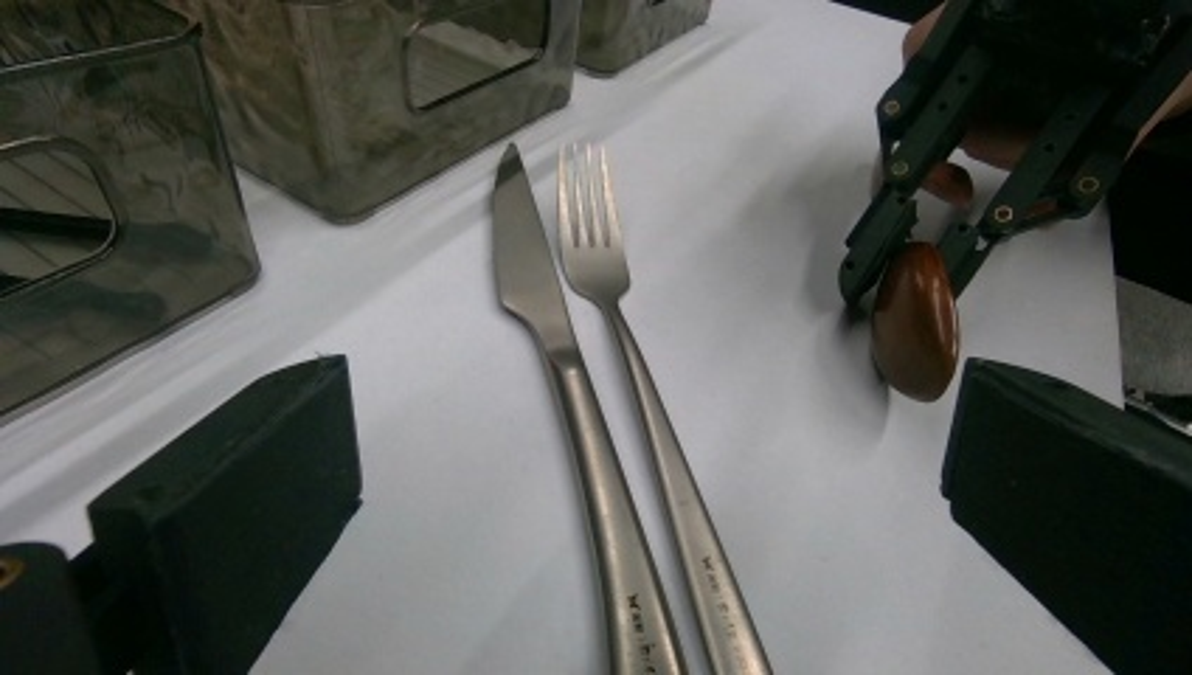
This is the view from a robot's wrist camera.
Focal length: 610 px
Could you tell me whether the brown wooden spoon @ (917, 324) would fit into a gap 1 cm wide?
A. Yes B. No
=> B. No
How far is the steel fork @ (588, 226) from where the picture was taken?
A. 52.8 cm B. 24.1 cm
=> B. 24.1 cm
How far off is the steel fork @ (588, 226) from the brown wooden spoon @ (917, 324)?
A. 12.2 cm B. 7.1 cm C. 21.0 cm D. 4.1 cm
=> A. 12.2 cm
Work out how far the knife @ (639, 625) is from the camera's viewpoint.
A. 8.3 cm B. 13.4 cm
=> B. 13.4 cm
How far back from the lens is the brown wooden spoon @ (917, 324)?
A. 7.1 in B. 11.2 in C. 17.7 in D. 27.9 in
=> A. 7.1 in
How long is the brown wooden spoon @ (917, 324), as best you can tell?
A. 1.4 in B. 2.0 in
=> B. 2.0 in
